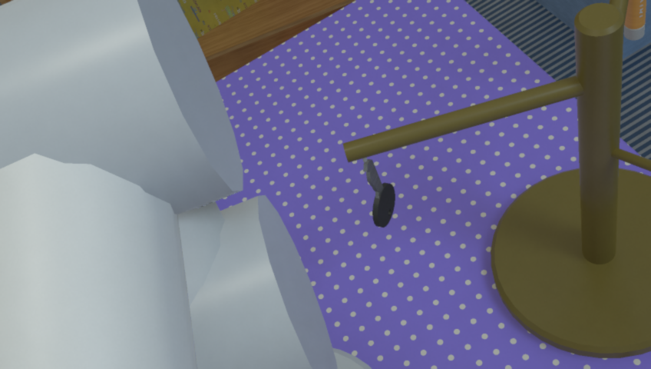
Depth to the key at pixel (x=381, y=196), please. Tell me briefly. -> It's roughly 42.2 cm from the lens.
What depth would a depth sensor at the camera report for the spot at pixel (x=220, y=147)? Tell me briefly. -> Estimated at 29.3 cm.
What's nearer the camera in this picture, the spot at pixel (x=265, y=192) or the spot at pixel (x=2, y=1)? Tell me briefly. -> The spot at pixel (x=265, y=192) is the nearer one.
